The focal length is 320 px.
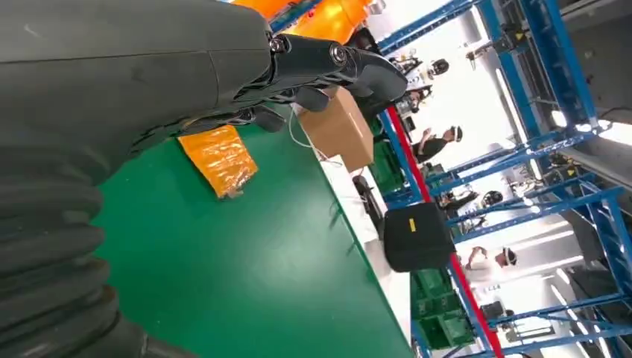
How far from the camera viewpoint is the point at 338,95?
851 mm

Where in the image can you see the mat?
(246, 276)

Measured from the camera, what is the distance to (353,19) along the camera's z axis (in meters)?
0.48
